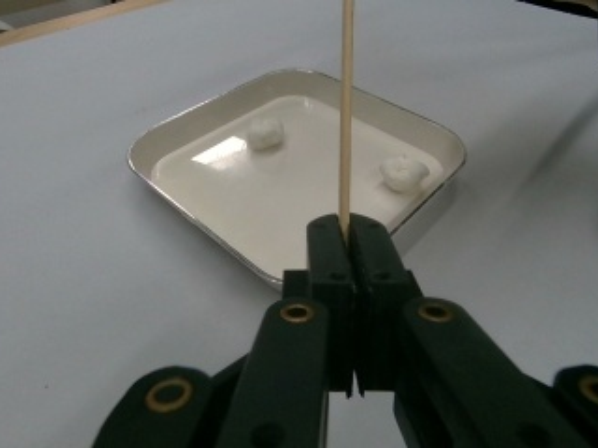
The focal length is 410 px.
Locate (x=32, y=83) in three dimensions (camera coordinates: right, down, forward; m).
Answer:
(-0.205, -0.109, 0.311)

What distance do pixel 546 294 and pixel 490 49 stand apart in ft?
0.896

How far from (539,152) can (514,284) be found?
11.7 cm

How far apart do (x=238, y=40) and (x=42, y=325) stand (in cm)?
29.8

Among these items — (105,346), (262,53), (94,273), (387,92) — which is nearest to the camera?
(105,346)

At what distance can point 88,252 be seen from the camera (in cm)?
19.6

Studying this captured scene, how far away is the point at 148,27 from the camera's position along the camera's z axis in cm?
38.9

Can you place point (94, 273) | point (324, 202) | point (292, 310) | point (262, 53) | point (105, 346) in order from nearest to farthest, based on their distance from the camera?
point (292, 310) → point (105, 346) → point (94, 273) → point (324, 202) → point (262, 53)

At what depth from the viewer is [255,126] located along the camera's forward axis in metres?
0.241

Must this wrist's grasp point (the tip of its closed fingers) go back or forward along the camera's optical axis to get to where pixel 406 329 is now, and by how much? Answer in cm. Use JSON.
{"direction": "back", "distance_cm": 4.5}

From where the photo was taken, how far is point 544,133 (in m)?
0.272

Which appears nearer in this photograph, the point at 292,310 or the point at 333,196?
the point at 292,310

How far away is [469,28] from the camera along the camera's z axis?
1.310ft

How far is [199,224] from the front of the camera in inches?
7.33

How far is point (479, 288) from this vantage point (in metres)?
0.184

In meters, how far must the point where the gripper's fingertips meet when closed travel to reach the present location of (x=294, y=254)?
0.082

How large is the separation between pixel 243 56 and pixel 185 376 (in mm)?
333

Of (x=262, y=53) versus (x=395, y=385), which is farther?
(x=262, y=53)

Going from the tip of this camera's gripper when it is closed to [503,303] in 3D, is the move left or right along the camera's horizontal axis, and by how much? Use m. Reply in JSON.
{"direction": "right", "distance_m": 0.081}

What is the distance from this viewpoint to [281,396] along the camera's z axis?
5.4 cm

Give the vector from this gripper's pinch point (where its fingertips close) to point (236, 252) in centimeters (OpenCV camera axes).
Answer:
(-3.7, 0.5, 6.3)

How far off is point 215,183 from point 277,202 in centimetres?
3.8

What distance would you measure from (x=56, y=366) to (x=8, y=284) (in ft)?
0.177

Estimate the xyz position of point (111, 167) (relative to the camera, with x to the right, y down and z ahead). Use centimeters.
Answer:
(-11.2, -3.4, 24.1)

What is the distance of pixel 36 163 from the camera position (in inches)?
9.58

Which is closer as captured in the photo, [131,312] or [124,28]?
[131,312]

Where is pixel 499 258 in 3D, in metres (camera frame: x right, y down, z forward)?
(0.098, 0.017, 0.196)
